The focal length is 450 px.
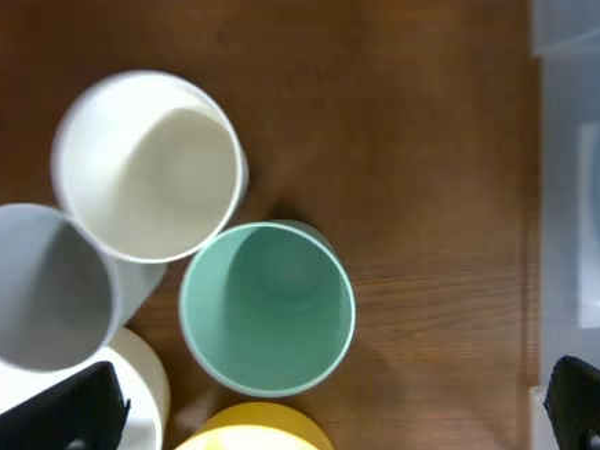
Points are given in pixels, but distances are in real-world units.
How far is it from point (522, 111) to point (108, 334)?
0.812 feet

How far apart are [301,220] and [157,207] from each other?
8.2 cm

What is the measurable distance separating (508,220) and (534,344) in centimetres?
8.3

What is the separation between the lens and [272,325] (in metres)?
0.258

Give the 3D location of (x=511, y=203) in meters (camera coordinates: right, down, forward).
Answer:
(0.128, -0.013, 0.260)

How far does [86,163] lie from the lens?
206 mm

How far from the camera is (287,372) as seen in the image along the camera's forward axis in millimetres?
213

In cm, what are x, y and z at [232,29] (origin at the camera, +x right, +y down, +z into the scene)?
(-3.8, -11.3, 26.3)

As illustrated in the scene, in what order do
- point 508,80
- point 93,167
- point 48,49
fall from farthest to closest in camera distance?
point 48,49 > point 508,80 > point 93,167

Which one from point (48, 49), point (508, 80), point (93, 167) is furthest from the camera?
point (48, 49)

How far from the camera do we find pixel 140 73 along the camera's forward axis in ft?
0.605

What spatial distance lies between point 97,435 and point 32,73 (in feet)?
0.848

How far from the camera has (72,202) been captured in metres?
0.196

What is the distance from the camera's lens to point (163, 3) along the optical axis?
0.868 feet

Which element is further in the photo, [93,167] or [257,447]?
[257,447]

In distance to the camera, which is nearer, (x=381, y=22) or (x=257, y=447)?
(x=381, y=22)

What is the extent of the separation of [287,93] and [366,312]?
142 mm

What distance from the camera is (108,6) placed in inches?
10.56

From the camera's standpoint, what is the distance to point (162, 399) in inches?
10.56

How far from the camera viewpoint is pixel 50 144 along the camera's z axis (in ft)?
0.929

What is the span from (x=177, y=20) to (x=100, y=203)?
12.2 cm

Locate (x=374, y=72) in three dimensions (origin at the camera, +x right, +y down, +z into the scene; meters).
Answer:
(0.044, -0.089, 0.258)
